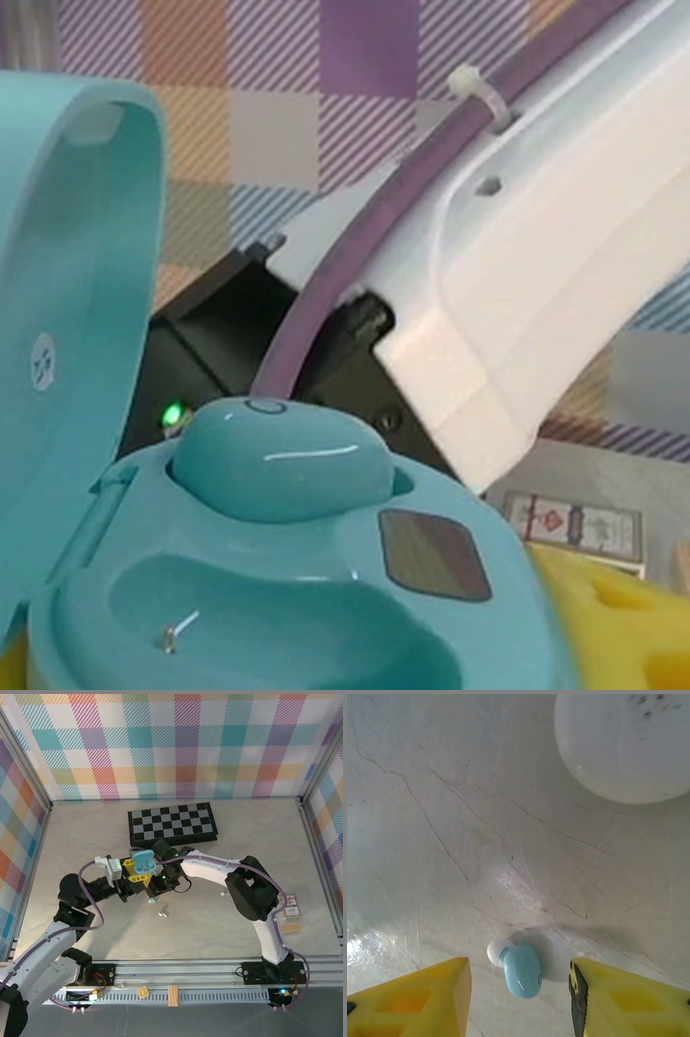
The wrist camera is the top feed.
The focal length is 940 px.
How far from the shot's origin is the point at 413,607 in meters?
0.07

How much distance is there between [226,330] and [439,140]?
6.1 centimetres

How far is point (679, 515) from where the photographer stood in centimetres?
66.7

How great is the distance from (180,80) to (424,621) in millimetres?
836

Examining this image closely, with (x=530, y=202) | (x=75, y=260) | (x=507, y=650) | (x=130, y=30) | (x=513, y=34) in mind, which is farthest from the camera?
(x=130, y=30)

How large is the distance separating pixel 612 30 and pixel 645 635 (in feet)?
0.55

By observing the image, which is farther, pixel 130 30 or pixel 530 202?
pixel 130 30

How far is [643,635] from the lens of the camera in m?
0.07

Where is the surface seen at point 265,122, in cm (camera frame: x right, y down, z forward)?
(-7.2, -20.0, 83.3)

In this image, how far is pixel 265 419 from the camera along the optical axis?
8.3 centimetres

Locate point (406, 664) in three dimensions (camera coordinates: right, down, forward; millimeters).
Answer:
(4, 22, 68)

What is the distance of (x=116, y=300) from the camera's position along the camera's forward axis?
0.308 ft

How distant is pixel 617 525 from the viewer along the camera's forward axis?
62.2 cm

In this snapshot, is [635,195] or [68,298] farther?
[635,195]

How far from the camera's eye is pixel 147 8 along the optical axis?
82.9cm

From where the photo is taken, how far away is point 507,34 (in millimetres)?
738

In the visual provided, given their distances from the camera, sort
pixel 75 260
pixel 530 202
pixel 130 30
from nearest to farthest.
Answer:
pixel 75 260 → pixel 530 202 → pixel 130 30

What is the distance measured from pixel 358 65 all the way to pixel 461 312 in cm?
65.0

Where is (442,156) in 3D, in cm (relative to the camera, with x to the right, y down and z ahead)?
(2.1, -4.0, 20.0)

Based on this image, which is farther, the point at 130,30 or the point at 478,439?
the point at 130,30

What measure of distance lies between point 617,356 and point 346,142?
0.958 ft

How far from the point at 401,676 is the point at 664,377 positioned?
2.526 feet

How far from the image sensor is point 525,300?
18.8 cm
